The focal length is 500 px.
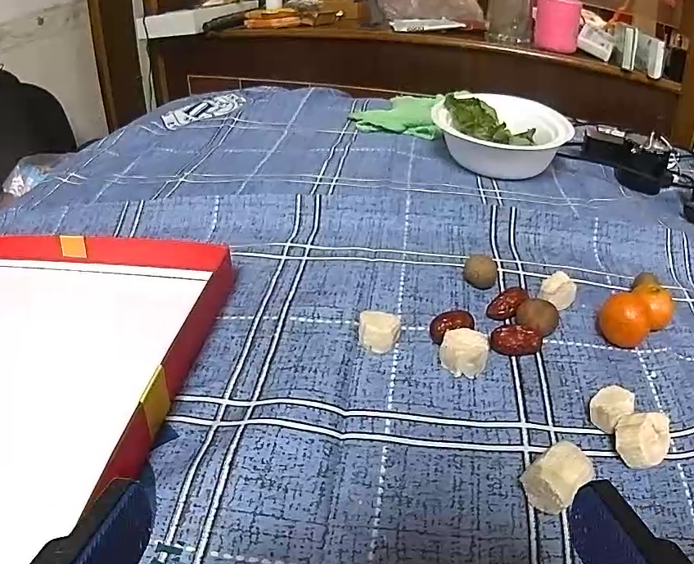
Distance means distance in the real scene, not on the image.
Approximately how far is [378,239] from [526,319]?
5.47 inches

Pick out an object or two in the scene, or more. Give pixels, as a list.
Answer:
- red tray [187,285]

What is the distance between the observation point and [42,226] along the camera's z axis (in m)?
0.41

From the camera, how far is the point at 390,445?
0.744ft

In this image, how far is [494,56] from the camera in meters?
0.79

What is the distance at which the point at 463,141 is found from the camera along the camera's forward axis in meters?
0.47

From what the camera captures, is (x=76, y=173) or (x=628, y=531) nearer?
(x=628, y=531)

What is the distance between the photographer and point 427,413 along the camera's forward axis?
243 mm

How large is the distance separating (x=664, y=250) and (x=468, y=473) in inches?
11.19

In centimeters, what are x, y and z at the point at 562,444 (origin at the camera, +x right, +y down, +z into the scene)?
(9.4, 6.9, 19.7)

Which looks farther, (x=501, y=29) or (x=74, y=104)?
(x=74, y=104)

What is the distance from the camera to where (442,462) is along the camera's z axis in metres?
0.22

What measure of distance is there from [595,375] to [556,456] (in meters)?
0.09

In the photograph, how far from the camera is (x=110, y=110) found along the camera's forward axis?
1.36 m

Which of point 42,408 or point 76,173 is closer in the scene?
point 42,408

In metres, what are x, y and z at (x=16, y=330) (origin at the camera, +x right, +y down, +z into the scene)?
(-0.228, 0.027, 0.294)

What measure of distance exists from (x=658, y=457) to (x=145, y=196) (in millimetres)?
462

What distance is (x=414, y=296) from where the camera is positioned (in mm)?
322
